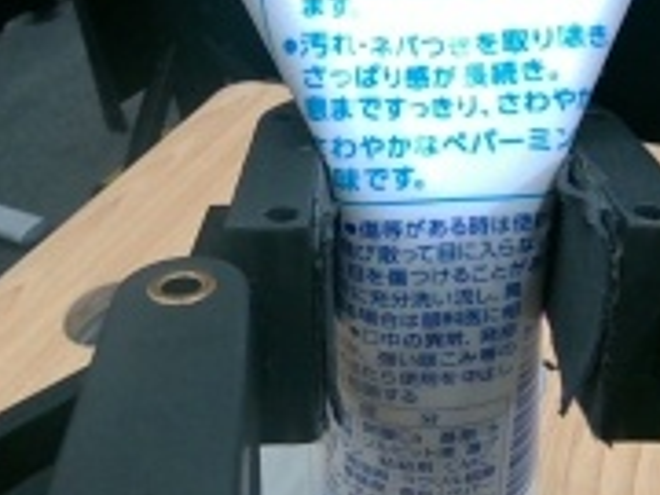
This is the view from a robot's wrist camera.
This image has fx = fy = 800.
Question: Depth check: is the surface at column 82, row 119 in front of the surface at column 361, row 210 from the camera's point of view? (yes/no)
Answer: No

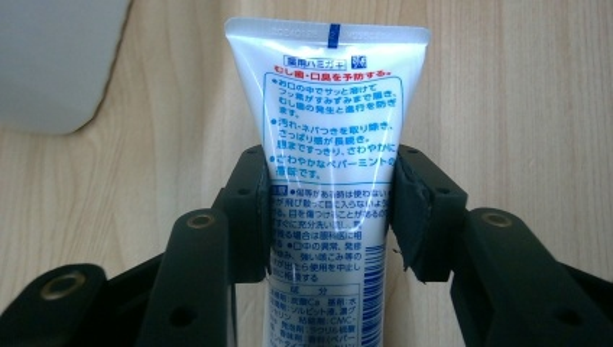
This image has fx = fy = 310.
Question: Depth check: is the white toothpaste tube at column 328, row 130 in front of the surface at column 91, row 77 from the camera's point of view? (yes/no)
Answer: Yes

